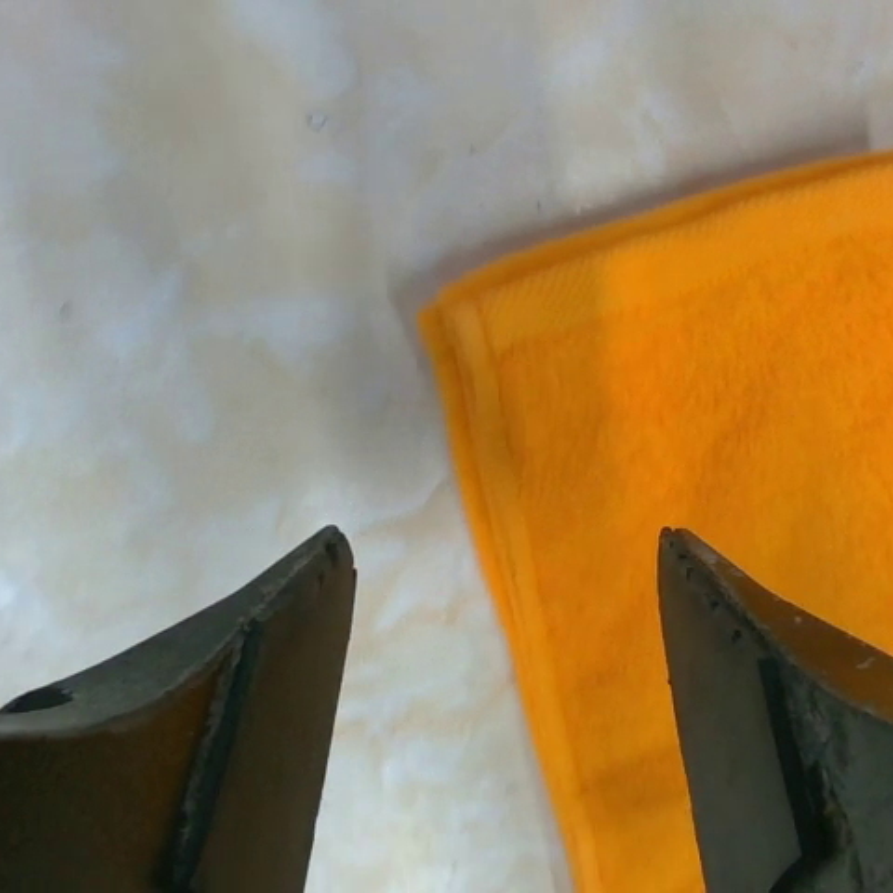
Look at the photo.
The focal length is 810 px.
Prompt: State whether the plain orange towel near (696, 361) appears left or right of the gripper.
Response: right

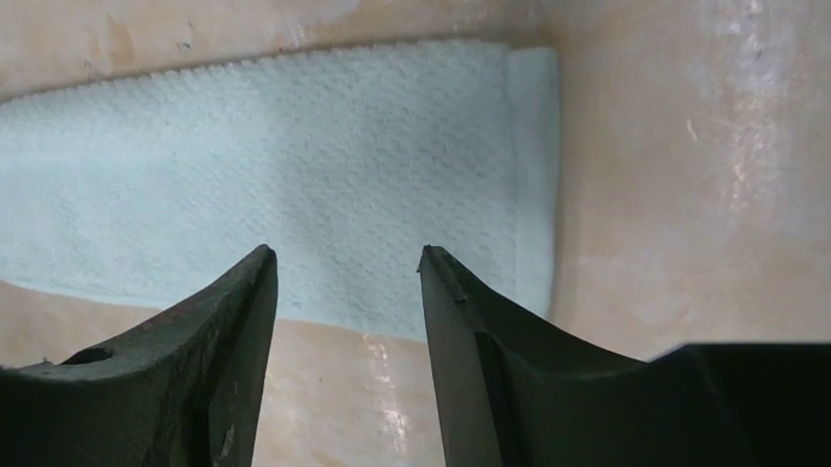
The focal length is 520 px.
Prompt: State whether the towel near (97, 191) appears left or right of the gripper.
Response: left

